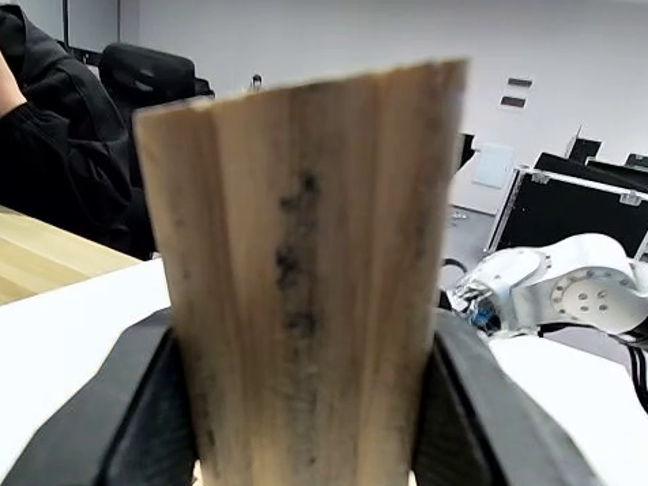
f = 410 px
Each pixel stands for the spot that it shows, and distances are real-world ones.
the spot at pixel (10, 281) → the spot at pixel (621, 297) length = 0.67 metres
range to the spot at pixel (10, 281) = 0.52 metres
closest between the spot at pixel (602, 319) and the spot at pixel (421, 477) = The spot at pixel (421, 477)
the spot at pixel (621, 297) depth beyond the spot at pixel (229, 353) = 0.27 metres
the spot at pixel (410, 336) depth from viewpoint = 0.07 metres
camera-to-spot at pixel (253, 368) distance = 0.07 metres
